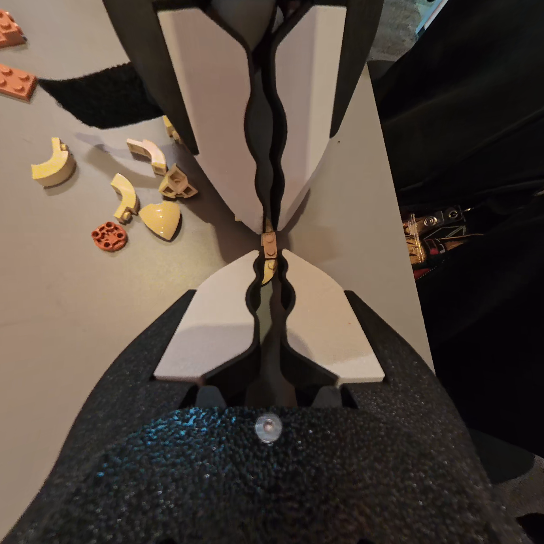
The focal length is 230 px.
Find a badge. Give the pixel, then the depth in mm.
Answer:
(435, 235), 196 mm

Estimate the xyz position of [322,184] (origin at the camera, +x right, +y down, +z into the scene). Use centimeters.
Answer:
(3.8, -6.7, 17.5)

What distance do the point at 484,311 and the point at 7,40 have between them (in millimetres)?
350

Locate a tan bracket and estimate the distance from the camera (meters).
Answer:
(176, 184), 0.140 meters

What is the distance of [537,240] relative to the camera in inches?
5.32

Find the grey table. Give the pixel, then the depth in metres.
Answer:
(59, 294), 0.117 metres

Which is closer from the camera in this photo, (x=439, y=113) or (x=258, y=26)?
(x=258, y=26)

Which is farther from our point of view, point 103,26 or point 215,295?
point 103,26

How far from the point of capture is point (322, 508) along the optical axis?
0.128 ft

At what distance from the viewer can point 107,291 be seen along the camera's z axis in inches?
4.84

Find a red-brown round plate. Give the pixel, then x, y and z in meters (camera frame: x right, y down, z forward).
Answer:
(108, 232), at (-0.091, -0.022, 0.127)

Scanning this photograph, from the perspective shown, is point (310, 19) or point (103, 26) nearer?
point (310, 19)

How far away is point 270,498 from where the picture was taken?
0.040 m

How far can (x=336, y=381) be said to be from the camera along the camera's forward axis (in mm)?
62

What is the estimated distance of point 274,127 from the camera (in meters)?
0.110

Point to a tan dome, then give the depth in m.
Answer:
(161, 219), 0.130 m

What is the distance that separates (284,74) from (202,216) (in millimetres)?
86

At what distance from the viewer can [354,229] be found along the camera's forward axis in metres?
0.175

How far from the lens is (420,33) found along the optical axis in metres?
1.382

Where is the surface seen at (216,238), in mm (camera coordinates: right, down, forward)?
(-35, -21, 145)

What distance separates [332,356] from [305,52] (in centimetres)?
10.8

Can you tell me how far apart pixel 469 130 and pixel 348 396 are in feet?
0.672
